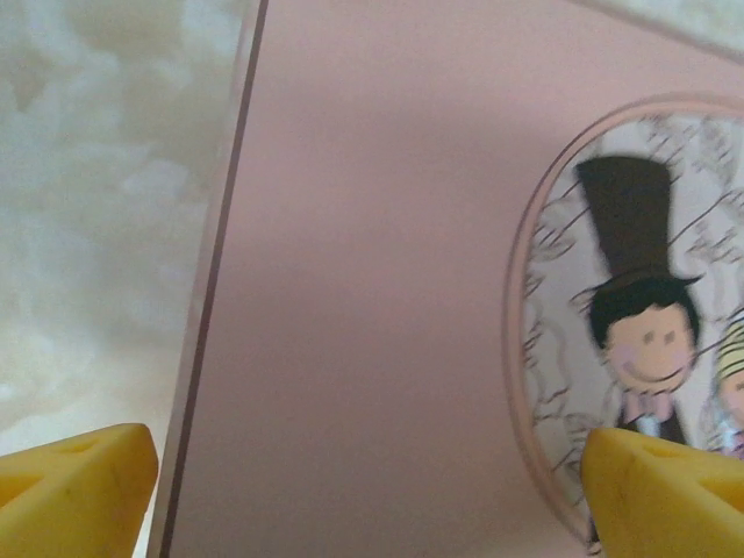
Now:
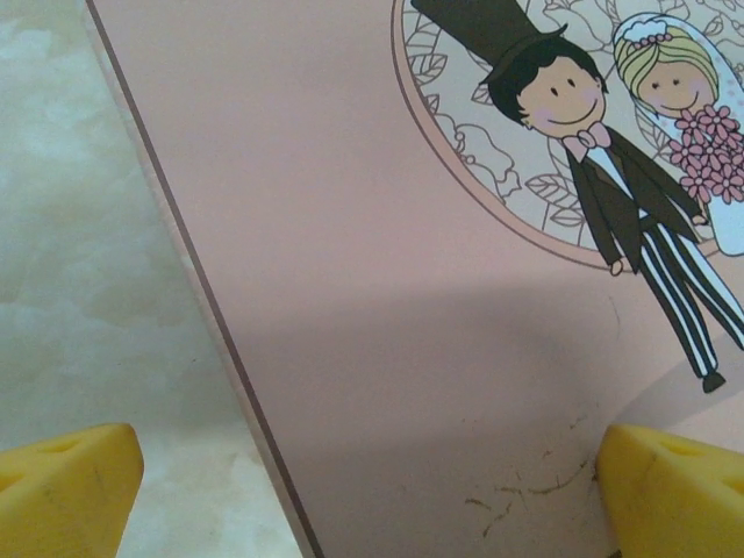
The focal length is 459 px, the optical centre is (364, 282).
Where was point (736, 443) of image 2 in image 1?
out of view
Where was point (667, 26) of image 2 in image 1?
out of view
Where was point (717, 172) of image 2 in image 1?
out of view
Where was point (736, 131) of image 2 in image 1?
out of view
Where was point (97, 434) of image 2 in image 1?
on the gripper
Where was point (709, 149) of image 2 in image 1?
out of view
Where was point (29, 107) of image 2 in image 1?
[141, 261]
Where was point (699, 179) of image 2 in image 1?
out of view
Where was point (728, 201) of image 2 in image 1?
out of view
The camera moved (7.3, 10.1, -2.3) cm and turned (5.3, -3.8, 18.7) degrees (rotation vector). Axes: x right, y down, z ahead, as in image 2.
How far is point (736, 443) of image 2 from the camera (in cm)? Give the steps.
In image 1: out of view, so can't triangulate
Estimated depth ≈ 10.4 cm
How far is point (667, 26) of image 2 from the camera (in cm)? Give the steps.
In image 1: out of view, so can't triangulate
Estimated depth ≈ 13.7 cm
